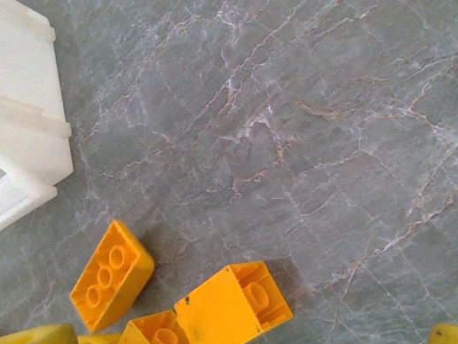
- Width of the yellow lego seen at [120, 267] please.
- 3.5 cm
